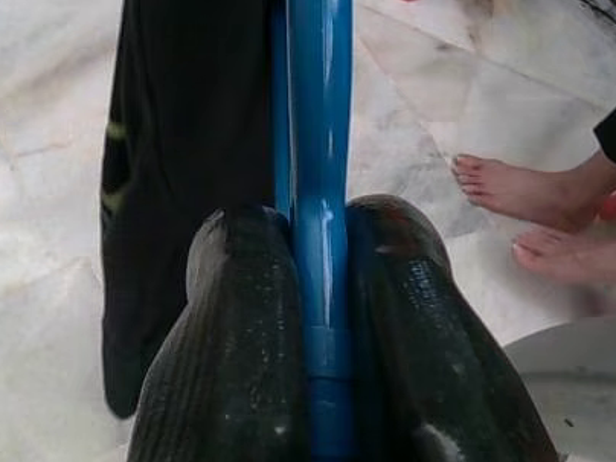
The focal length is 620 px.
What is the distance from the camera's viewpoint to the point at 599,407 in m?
0.350

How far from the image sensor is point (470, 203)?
41.23 inches

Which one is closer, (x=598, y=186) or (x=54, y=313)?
(x=54, y=313)

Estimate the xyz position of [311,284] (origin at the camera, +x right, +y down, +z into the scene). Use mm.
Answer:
(1, 7, 80)

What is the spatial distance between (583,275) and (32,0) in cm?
95.9

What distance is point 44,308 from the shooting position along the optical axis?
2.564 feet

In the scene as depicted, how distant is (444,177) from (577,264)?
0.846ft

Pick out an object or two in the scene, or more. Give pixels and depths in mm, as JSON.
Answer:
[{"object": "blue bar", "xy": [311, 119], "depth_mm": 86}]

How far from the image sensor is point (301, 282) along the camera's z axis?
0.081 m

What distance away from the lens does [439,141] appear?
1086 mm

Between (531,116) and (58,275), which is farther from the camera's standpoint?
(531,116)

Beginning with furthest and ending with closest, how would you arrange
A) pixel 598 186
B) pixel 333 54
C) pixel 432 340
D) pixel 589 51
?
pixel 589 51
pixel 598 186
pixel 333 54
pixel 432 340

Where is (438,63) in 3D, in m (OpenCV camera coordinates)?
(0.248, -0.318, 1.165)

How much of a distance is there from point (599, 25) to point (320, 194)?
4.780 ft

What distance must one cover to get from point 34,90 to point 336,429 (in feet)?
3.170

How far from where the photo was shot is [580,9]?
1.332 meters

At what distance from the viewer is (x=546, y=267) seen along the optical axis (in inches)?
35.96

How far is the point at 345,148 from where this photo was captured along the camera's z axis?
8.7cm
